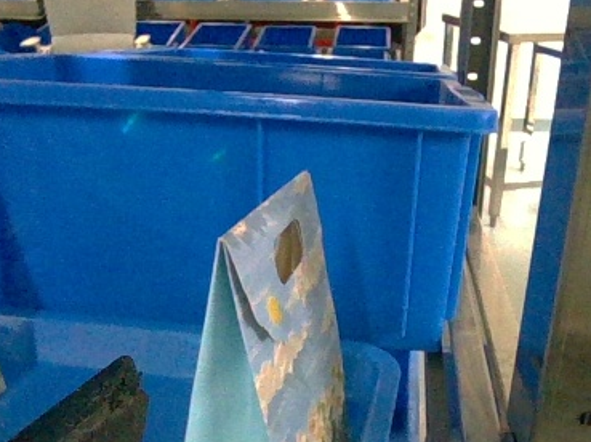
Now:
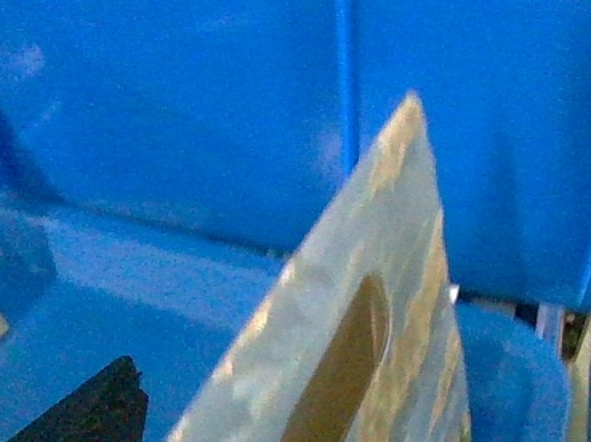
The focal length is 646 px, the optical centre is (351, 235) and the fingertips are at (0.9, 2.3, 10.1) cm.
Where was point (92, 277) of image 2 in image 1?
[68, 355]
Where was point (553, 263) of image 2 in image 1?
[385, 314]
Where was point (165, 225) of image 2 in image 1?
[132, 314]
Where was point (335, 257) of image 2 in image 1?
[281, 207]
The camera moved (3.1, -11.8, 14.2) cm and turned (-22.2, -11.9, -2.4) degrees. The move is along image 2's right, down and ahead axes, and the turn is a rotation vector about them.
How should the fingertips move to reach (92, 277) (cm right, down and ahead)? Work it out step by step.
Match in image 1: (68, 355)
Lens distortion: small
Without the rotation = (68, 355) rotated by (22.2, 11.9, 2.4) degrees = (217, 92)
Shift in y = 92 - 277 = -185 px
Pixels from centre = 92 - 235 = -143 px
Depth = (focal length × move down - pixels from centre × move ahead) / shift = (646 × (-11.8) - (-143) × 14.2) / (-185) = (-7622.8 - (-2030.6)) / (-185) = -5592.2 / (-185) = 30.2 cm
Right of the camera = (x - centre x) × depth / focal length = (92 - 351) × 30.2 / 646 = -12.1 cm
Down from the camera = (y - centre y) × depth / focal length = (277 - 235) × 30.2 / 646 = 2.0 cm
From the fingertips = (right, down, depth) - fingertips = (-12.1, 2.0, 30.2) - (0.9, 2.3, 10.1) = (-13.0, -0.3, 20.1) cm
If I closed now, would that point be between the fingertips? no
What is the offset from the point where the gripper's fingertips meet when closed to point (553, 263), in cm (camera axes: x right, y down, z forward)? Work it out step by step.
Match in image 1: (385, 314)
Lens distortion: small
Without the rotation = (385, 314) rotated by (22.2, 11.9, 2.4) degrees = (530, 61)
Shift in y = 61 - 263 = -202 px
Pixels from centre = 61 - 235 = -174 px
Depth = (focal length × move down - pixels from centre × move ahead) / shift = (646 × (-11.8) - (-174) × 14.2) / (-202) = (-7622.8 - (-2470.8)) / (-202) = -5152 / (-202) = 25.5 cm
Right of the camera = (x - centre x) × depth / focal length = (553 - 351) × 25.5 / 646 = 8.0 cm
Down from the camera = (y - centre y) × depth / focal length = (263 - 235) × 25.5 / 646 = 1.1 cm
From the fingertips = (right, down, depth) - fingertips = (8.0, 1.1, 25.5) - (0.9, 2.3, 10.1) = (7.1, -1.2, 15.4) cm
If I closed now, would that point be between the fingertips? no
